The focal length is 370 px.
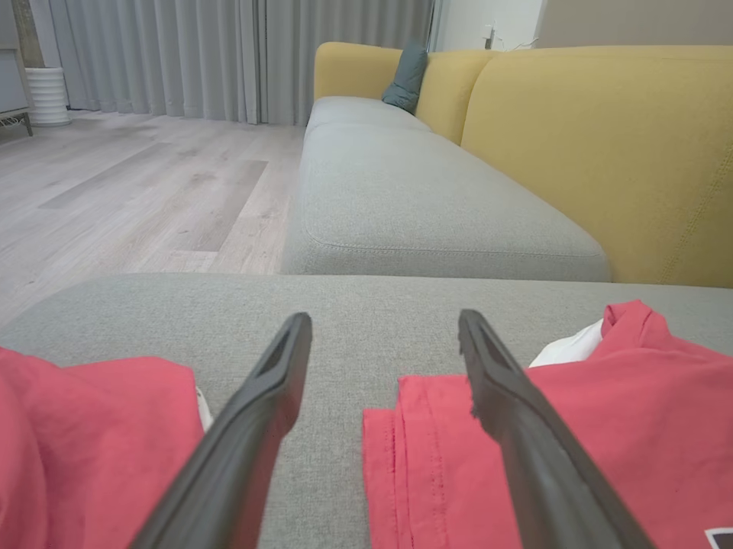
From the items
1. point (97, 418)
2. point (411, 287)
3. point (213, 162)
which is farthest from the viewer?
point (213, 162)

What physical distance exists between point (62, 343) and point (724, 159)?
0.809 m

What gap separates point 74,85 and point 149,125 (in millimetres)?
931

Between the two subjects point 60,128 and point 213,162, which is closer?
point 213,162

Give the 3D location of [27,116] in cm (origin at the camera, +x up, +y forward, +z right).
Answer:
(96.4, 228.8, -206.0)

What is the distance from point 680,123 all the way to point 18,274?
4.967 ft

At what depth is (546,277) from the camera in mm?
595

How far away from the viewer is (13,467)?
0.133 metres

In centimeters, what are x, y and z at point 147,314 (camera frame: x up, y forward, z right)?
(-3.4, 31.7, -18.3)

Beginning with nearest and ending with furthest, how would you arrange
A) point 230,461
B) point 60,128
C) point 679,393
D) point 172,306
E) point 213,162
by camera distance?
point 230,461, point 679,393, point 172,306, point 213,162, point 60,128

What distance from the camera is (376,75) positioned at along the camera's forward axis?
249.8 cm

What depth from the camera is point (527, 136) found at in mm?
1006

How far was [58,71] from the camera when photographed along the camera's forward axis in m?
2.516

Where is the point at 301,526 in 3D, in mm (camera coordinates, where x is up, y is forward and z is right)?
(-119, 170, -31)

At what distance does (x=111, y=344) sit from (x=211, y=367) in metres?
0.087

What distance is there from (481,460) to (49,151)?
2.695 meters

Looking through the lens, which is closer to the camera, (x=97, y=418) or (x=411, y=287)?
(x=97, y=418)

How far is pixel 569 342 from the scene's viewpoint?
277 millimetres

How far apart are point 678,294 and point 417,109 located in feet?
6.761

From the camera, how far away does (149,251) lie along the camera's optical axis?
117.0cm

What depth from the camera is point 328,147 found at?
1.043 m

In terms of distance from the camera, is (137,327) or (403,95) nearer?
(137,327)

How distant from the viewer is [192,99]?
3.305 metres
